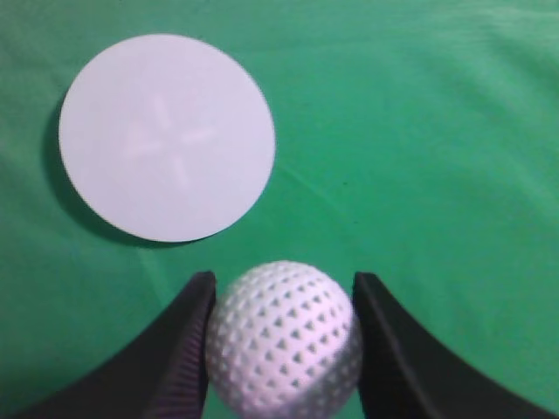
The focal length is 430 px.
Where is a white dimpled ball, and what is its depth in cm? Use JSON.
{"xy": [284, 339], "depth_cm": 9.5}
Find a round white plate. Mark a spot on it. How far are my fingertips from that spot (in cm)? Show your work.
Where the fingertips would meet: at (287, 308), depth: about 12.0 cm
Round white plate: at (167, 136), depth: about 24.8 cm
Ahead = object depth - fingertip depth = 24.8 - 12.0 = 12.8 cm
Right of the fingertips: about -6.7 cm
Down from the fingertips: about -6.5 cm
Distance = sqrt(ahead^2 + right^2 + down^2) = sqrt(12.8^2 + (-6.7)^2 + (-6.5)^2) = 15.8 cm
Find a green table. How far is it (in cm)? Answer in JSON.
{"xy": [419, 157], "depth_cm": 24.9}
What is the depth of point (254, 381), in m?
0.092
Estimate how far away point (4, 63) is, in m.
0.255
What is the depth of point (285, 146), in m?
0.252
